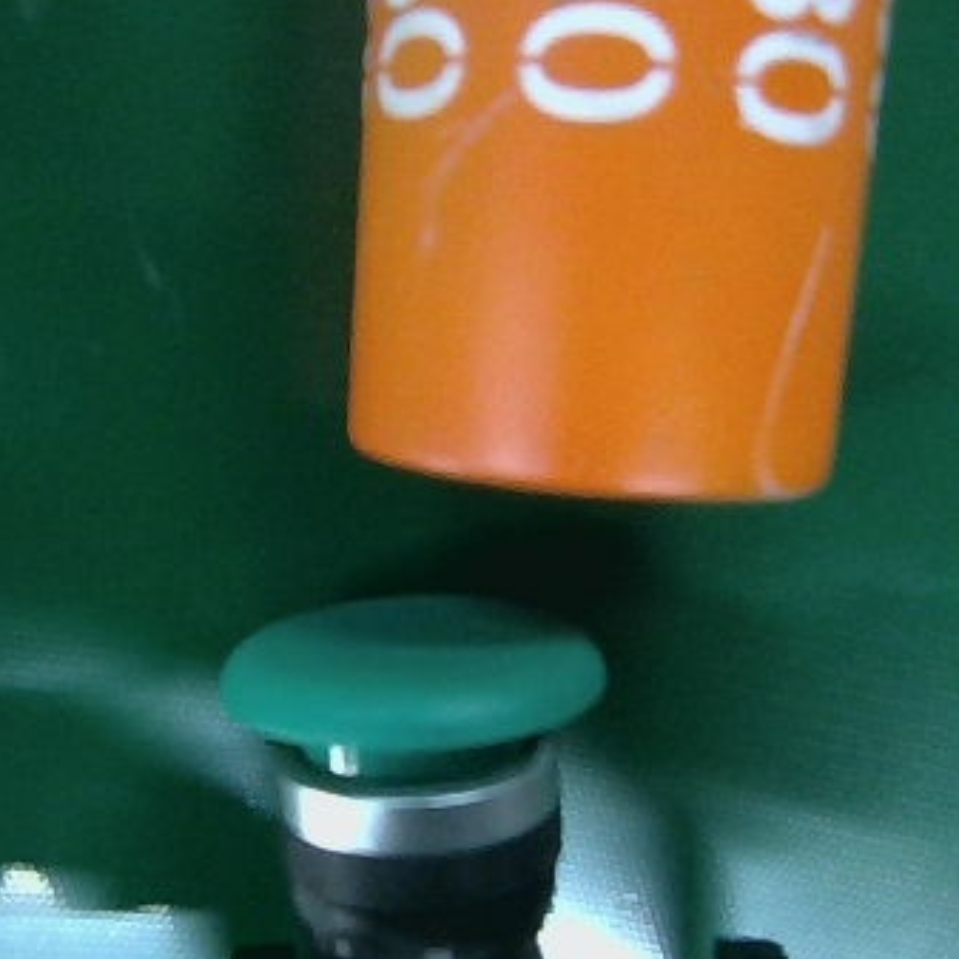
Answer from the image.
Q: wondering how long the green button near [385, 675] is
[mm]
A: 36
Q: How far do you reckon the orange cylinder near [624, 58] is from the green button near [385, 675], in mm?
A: 57
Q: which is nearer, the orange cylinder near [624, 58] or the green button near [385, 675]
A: orange cylinder
